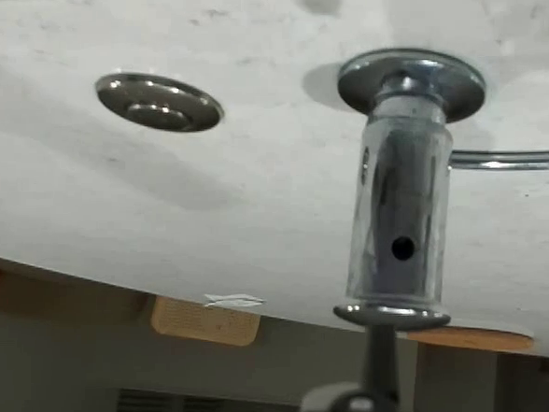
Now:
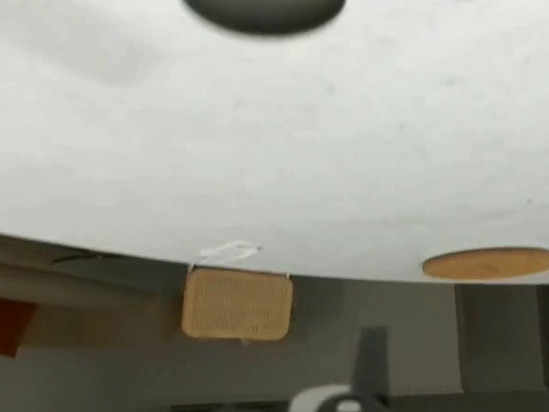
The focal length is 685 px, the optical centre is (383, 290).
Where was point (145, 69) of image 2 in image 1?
[224, 206]
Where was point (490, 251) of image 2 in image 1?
[472, 330]
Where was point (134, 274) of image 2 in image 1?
hidden
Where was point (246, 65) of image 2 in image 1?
[310, 215]
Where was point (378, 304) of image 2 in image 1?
hidden
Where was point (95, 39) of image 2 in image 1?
[194, 189]
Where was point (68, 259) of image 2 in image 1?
hidden
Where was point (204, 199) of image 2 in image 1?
[230, 271]
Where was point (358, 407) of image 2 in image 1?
on the gripper
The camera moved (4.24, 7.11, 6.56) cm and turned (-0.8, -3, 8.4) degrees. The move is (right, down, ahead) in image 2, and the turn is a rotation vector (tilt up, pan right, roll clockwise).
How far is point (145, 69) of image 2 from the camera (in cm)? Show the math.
In image 1: (224, 206)
Lens distortion: small
Without the rotation = (224, 206) rotated by (0.8, 3, -8.4) degrees = (250, 219)
Disparity in y = 219 - 69 = 150 px
Pixels from centre = 219 - 290 = -71 px
Depth = (focal length × move down - pixels from centre × move ahead) / disparity = (685 × 7.11 - (-71) × 6.56) / 150 = (4870.35 - (-465.76)) / 150 = 5336.11 / 150 = 35.6 cm
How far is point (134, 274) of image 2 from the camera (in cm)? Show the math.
In image 1: hidden, so can't triangulate
Depth by eye ≈ 465.6 cm
